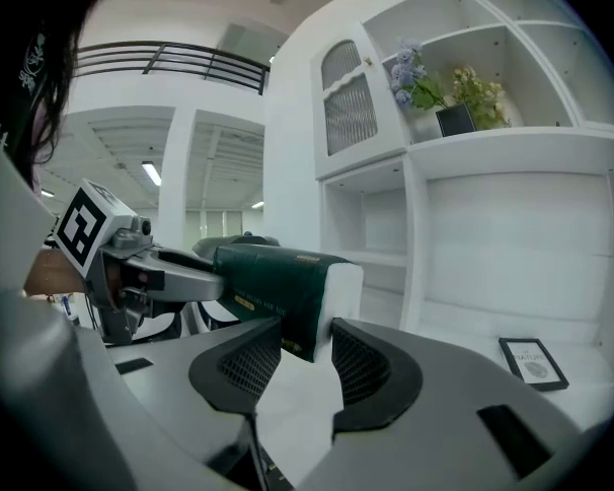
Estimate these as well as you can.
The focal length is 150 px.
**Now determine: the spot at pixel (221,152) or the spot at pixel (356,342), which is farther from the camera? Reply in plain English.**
The spot at pixel (221,152) is deeper.

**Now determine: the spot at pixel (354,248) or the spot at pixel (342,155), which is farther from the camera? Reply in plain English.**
The spot at pixel (354,248) is deeper.

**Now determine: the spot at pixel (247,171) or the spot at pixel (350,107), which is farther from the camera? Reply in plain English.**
The spot at pixel (247,171) is deeper.

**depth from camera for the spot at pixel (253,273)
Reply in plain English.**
Somewhere near 11.9 centimeters.

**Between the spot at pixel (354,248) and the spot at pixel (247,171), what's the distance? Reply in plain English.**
My estimate is 296.7 centimeters.

